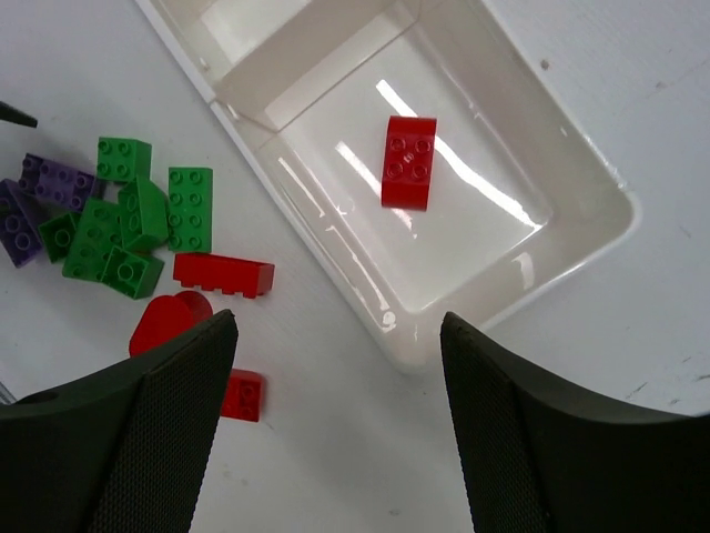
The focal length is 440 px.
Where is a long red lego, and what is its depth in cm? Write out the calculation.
Position in the image: (230, 274)
Edges: (174, 267), (272, 282)
Size in the image = sqrt((272 - 174)^2 + (282 - 267)^2) = 99 px
Physical size ≈ 6.9 cm
Depth = focal length * physical size / size in the image = 440 * 6.9 / 99 = 30.7 cm
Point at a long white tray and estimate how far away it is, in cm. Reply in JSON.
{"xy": [304, 80], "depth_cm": 30.9}
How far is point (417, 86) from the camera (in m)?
0.299
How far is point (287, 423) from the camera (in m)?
0.333
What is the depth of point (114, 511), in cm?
7.6
